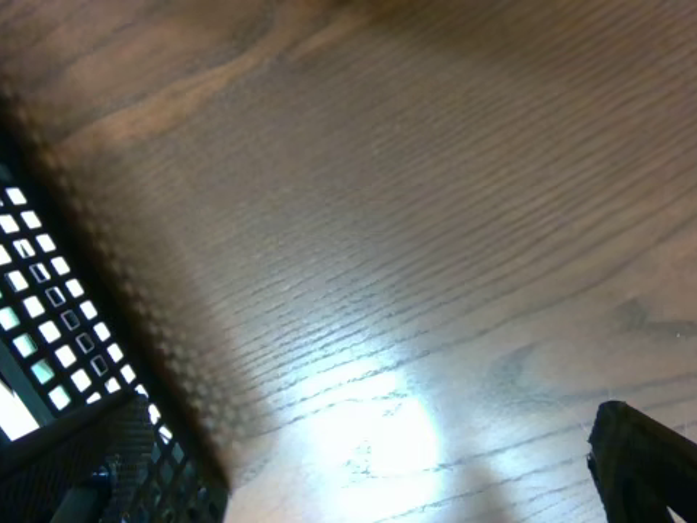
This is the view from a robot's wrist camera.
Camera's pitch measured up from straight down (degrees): 14
